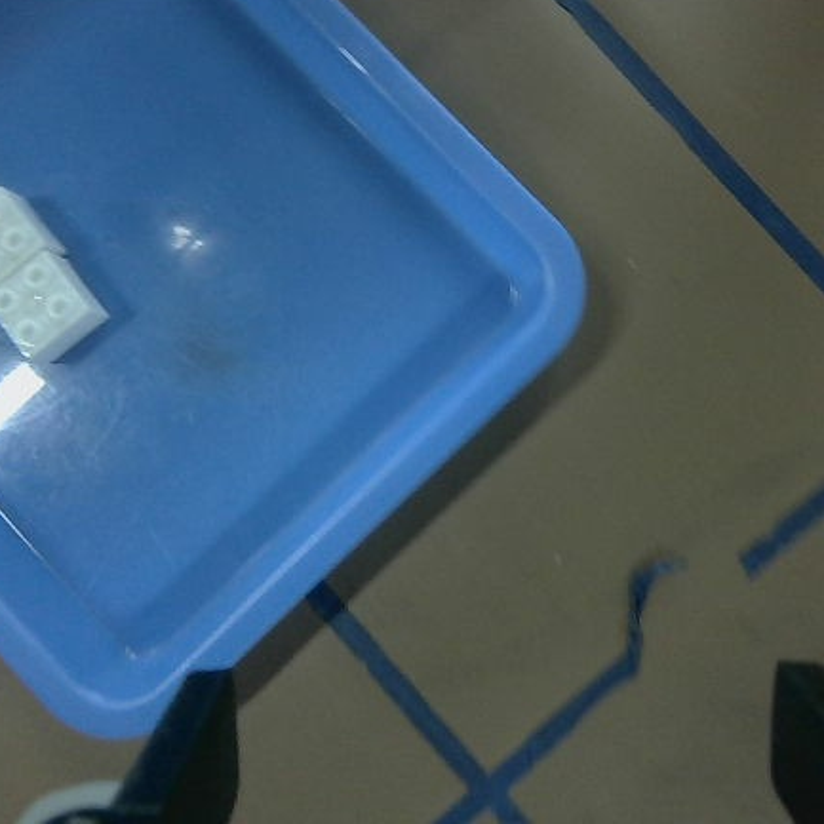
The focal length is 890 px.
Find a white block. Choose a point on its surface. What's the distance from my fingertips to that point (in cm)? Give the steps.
Where the fingertips would meet: at (499, 686), depth ≈ 16.0 cm
White block: at (42, 305), depth ≈ 35.2 cm
Forward = object depth - fingertip depth = 35.2 - 16.0 = 19.2 cm
Right of the fingertips ≈ -16.8 cm
Down from the fingertips ≈ -8.2 cm
Straight-line distance = √(forward² + right² + down²) = √(19.2² + (-16.8)² + (-8.2)²) = 26.8 cm
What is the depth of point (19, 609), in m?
0.342
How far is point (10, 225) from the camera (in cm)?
35.6
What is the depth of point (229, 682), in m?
0.141
